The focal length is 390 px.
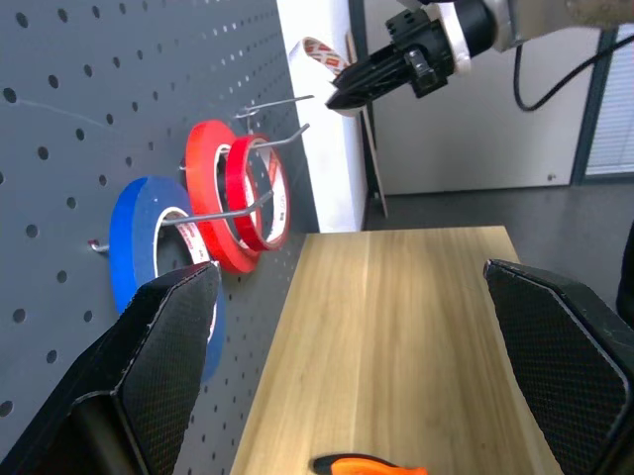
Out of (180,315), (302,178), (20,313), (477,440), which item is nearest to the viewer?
(180,315)

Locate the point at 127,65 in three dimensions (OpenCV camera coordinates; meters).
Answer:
(-0.111, -0.102, 0.227)

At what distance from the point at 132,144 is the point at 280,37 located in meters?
0.385

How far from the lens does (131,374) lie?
2.39 inches

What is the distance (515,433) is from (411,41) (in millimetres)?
334

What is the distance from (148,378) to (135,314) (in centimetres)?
1.3

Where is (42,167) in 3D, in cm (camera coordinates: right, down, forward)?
(-11.9, -3.1, 16.9)

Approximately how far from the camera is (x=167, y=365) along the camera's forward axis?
0.072m

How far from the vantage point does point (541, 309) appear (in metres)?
0.078

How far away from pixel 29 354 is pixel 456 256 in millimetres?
460

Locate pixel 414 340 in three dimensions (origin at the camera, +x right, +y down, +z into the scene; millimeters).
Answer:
(102, 105, 403)

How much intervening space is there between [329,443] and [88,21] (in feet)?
1.106

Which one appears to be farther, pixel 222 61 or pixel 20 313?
pixel 222 61

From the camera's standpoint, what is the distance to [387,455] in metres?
0.310

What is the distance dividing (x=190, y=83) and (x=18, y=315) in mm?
208

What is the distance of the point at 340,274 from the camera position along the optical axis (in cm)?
51.3

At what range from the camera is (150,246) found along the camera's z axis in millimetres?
191

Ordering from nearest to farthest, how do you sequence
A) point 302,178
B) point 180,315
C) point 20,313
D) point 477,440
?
point 180,315 < point 20,313 < point 477,440 < point 302,178

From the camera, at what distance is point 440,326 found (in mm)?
414

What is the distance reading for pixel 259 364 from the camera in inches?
15.41

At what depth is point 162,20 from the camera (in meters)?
0.264

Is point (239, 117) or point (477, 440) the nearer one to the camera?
point (477, 440)

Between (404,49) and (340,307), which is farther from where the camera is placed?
(340,307)
